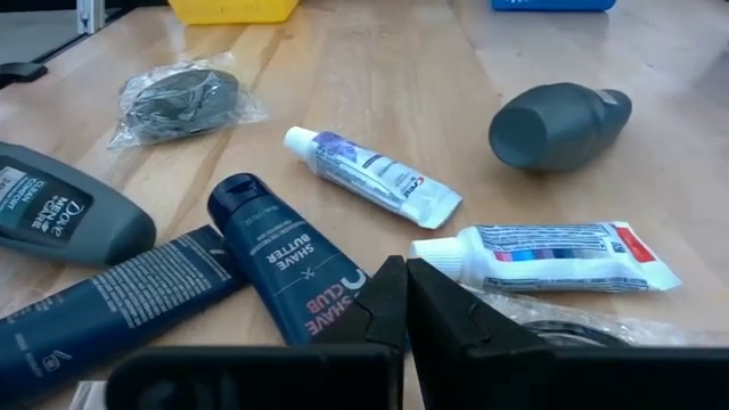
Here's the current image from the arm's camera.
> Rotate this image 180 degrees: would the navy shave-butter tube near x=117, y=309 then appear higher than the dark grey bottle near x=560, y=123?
yes
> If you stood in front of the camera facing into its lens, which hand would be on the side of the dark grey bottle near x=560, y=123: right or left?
left
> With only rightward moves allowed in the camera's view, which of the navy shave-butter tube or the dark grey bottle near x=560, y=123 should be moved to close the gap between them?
the navy shave-butter tube
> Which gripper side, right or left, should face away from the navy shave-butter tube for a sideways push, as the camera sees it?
right
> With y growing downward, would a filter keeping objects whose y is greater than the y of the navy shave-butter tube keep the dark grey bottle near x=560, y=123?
no
